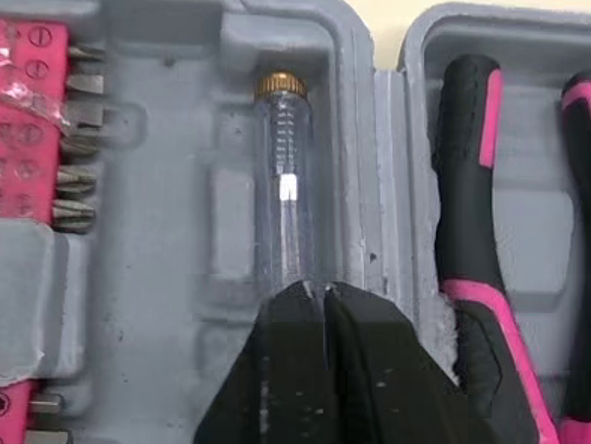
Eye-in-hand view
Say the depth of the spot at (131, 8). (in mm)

137

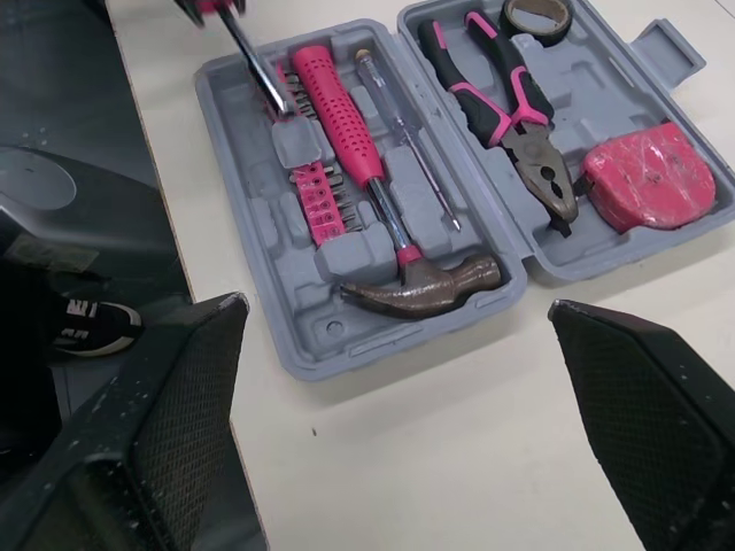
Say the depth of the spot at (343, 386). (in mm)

212

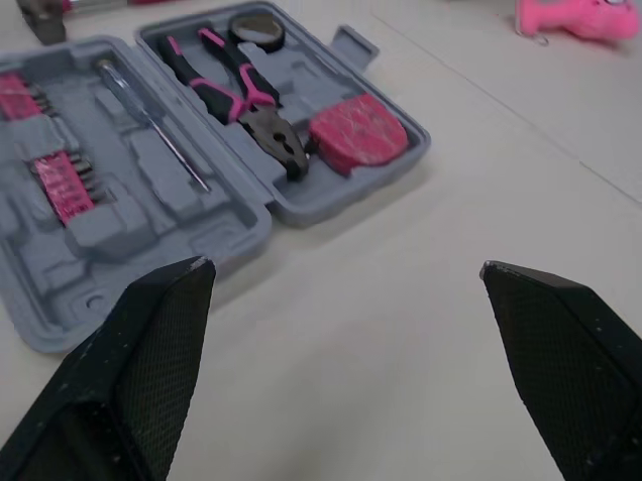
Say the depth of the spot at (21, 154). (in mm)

212

